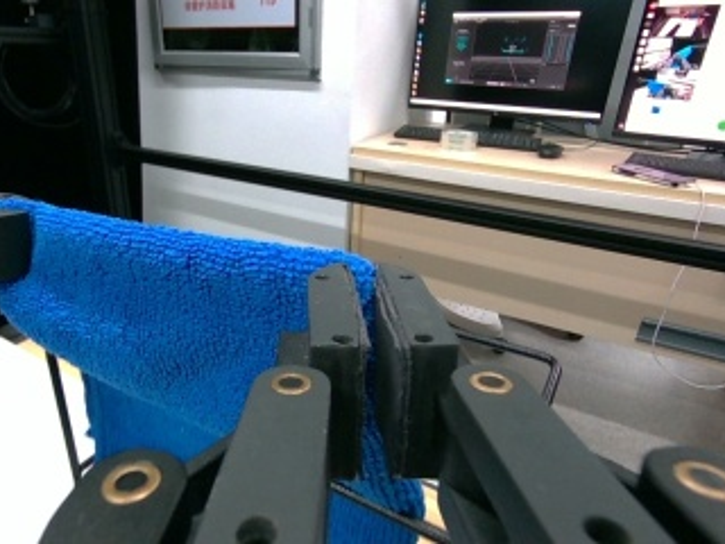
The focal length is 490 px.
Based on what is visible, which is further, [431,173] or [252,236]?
[252,236]

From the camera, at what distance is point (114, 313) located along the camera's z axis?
15.1 cm

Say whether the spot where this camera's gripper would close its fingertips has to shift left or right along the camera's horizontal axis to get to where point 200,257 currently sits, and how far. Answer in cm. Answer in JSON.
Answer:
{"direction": "left", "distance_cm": 4.0}

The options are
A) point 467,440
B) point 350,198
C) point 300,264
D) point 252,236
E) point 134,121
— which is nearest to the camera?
point 467,440

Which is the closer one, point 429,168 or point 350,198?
point 350,198

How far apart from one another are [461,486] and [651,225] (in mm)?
1264

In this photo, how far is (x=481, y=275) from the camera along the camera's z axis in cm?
143.1

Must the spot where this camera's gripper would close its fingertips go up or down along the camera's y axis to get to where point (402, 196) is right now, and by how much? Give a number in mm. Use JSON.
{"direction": "up", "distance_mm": 170}

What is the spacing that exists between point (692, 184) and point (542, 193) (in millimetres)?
307

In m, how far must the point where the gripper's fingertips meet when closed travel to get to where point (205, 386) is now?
0.05

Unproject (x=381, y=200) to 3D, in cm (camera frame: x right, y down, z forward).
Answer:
(4.0, -15.8, 110.1)

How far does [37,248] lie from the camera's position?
160mm

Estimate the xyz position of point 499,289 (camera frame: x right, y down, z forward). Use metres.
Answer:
(0.379, 0.047, 1.419)

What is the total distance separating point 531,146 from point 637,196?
1.280ft

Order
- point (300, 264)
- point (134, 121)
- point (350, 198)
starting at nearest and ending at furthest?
point (300, 264), point (350, 198), point (134, 121)

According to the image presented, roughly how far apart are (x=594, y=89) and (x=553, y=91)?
0.11m

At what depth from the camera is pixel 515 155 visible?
4.591 feet

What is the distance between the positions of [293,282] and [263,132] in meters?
1.50

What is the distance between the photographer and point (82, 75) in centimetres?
134.4

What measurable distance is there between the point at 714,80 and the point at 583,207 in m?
0.51

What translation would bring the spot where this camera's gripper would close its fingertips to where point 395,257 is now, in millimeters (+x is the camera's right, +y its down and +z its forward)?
(100, -52, 1433)

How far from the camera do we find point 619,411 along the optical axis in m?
1.58

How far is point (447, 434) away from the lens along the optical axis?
0.07m

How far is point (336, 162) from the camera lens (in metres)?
1.45

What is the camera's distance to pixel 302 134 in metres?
1.46

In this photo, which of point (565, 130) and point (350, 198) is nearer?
point (350, 198)

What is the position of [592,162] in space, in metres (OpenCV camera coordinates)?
(0.595, -0.287, 1.341)
